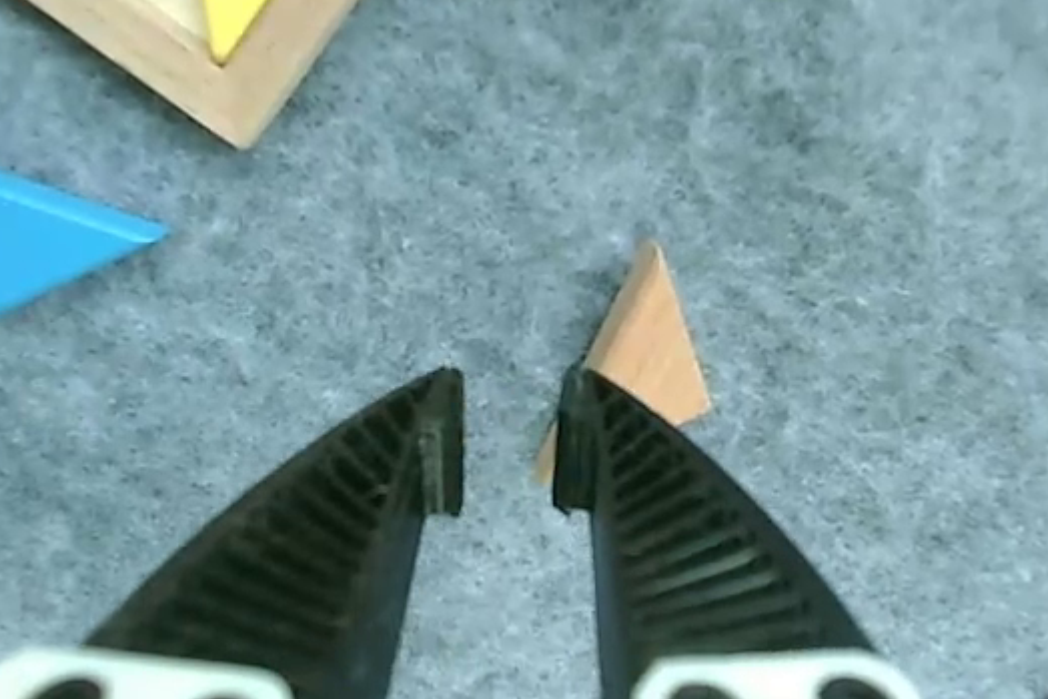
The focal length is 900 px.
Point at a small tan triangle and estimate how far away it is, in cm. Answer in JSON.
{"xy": [644, 351], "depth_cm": 16.2}
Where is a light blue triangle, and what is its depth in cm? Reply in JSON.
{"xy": [15, 237], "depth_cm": 15.3}
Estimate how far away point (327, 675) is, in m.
0.076
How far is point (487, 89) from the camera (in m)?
0.156
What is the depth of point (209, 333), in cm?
16.8
